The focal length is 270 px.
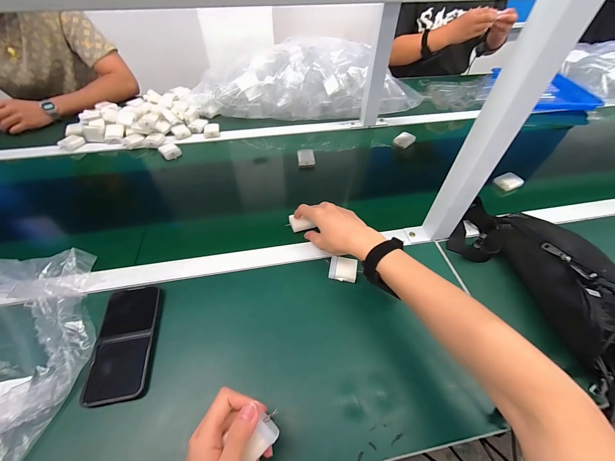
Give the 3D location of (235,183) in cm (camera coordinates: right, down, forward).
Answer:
(-48.8, -31.4, 182.2)

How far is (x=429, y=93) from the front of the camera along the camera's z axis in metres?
0.945

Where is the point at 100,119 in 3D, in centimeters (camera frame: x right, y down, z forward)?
(-58.9, -31.5, 76.8)

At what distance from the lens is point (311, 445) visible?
1.109ft

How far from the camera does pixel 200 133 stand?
2.549ft

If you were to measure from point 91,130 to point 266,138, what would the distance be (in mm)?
479

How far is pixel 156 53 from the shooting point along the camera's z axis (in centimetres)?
111.2

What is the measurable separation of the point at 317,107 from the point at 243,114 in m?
0.229

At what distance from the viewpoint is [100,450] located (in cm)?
32.7

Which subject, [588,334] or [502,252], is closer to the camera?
[588,334]

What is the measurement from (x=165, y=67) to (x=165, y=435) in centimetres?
134.0

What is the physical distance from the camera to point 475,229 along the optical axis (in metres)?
0.552

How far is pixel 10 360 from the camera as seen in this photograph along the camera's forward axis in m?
0.396

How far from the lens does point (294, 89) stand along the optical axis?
2.595 ft

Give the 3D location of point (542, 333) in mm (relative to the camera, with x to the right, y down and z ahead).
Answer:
(374, 164, 430)

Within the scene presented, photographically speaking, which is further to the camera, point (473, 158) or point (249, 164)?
point (249, 164)

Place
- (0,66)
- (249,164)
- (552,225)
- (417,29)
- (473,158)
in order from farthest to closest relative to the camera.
(249,164), (417,29), (0,66), (552,225), (473,158)

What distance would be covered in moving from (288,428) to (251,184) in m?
1.656

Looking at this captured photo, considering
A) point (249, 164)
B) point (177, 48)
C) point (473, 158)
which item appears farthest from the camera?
point (249, 164)

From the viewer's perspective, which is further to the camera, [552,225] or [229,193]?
[229,193]

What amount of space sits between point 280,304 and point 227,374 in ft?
0.418

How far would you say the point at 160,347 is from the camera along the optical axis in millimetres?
400

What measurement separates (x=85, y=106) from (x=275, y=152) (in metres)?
1.078
